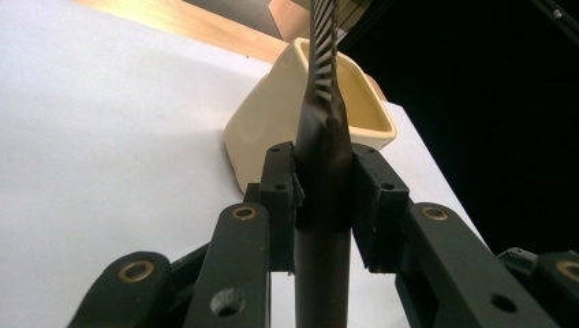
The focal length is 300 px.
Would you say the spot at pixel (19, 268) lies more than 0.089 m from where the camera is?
Yep.

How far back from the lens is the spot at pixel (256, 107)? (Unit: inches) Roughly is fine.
Estimated at 9 in.

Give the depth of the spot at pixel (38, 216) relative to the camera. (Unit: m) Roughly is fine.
The camera is 0.16 m from the spot at pixel (38, 216).

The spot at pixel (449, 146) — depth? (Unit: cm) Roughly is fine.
Maybe 122 cm.

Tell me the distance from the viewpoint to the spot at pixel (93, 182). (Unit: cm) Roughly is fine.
18 cm, roughly.

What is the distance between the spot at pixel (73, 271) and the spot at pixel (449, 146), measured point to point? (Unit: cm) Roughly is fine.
approx 133 cm

